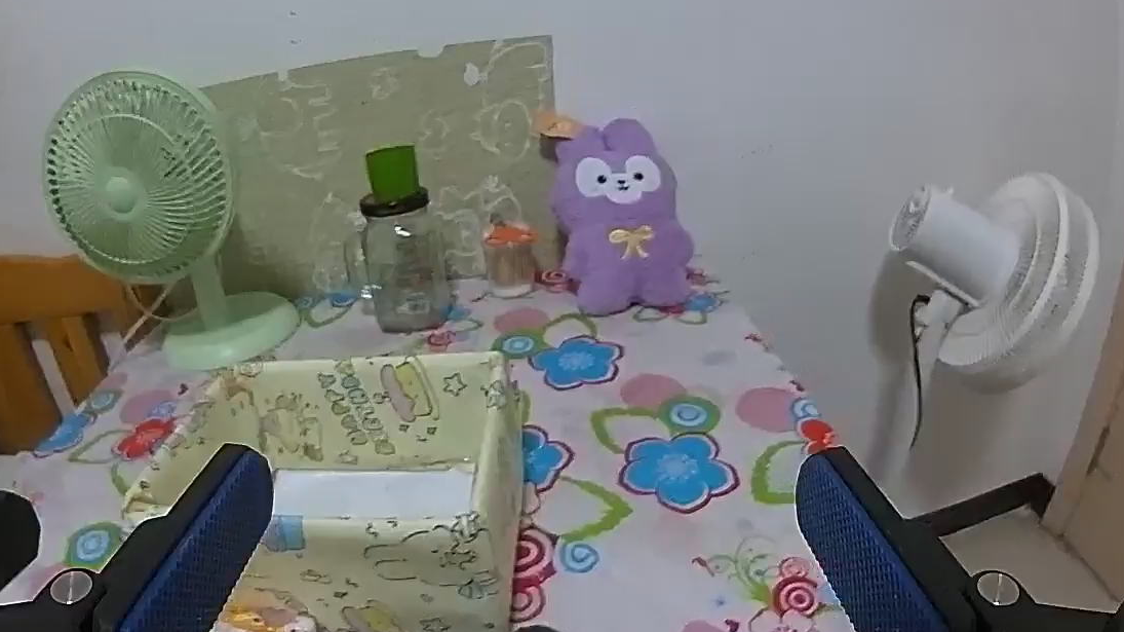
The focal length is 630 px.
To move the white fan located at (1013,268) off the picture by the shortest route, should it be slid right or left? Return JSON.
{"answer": "right"}

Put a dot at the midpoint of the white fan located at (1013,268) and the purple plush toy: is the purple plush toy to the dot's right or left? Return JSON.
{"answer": "left"}

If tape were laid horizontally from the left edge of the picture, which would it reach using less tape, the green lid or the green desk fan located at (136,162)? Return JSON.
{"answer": "the green desk fan"}

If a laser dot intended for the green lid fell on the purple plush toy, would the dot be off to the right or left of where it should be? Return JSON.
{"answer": "right"}

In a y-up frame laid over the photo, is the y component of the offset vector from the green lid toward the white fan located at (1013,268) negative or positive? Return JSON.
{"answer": "negative"}

